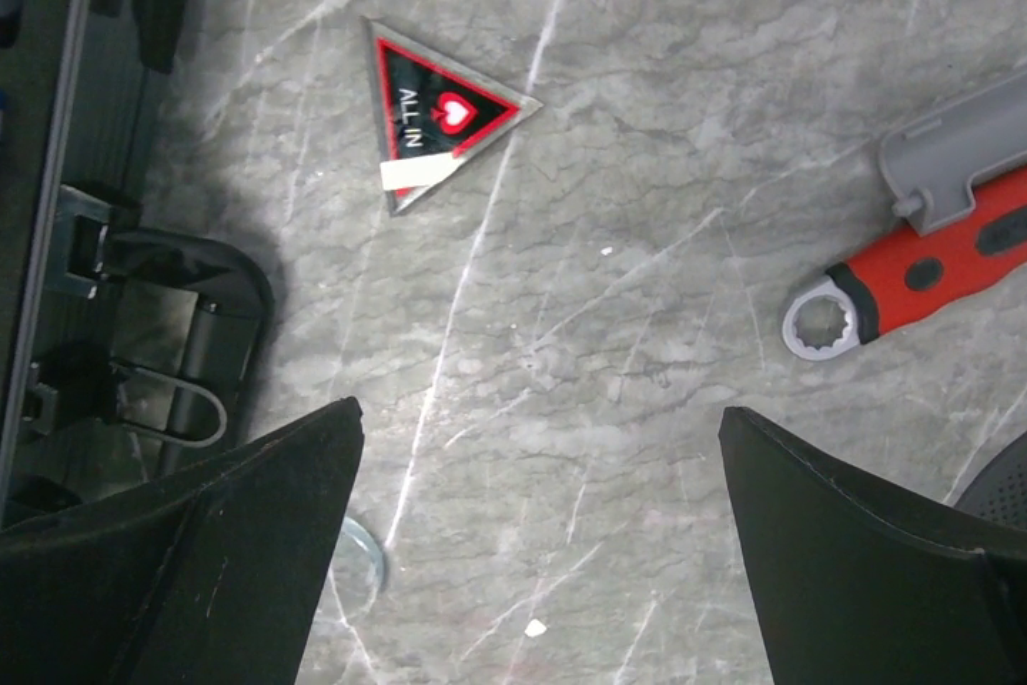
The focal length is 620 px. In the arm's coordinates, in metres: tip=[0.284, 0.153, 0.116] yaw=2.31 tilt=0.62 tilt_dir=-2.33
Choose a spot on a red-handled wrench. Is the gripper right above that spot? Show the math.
Red-handled wrench: pixel (973, 250)
Spot straight below the gripper: (562, 320)
Offset right in the picture ≈ 0.152 m
Offset up in the picture ≈ 0.030 m
Picture right, in the arm's axes = (cos(yaw), sin(yaw)) = (cos(2.31), sin(2.31)) = (-0.674, 0.739)
Picture up, in the arm's axes = (-sin(yaw), cos(yaw)) = (-0.739, -0.674)
Move = offset right × picture right + offset up × picture up = 0.152 × (-0.674, 0.739) + 0.030 × (-0.739, -0.674) = (-0.125, 0.092) m
Goal = tip + move = (0.284, 0.153) + (-0.125, 0.092) = (0.159, 0.245) m
Distance to move = √((-0.125)² + 0.092²) = 0.155 m
Lined up (within 0.02 m)? 0.155 ≥ 0.02, so no
